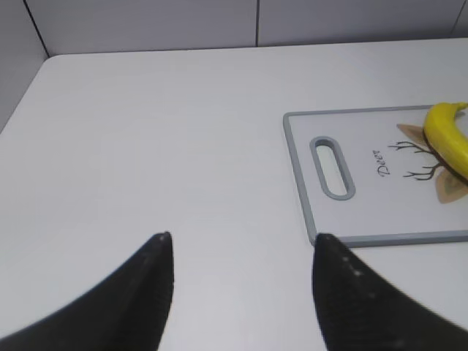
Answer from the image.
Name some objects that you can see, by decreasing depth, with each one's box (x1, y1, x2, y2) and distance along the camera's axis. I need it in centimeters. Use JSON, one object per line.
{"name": "yellow banana", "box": [424, 102, 468, 179], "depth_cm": 45.7}
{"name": "white cutting board", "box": [284, 106, 468, 246], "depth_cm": 41.9}

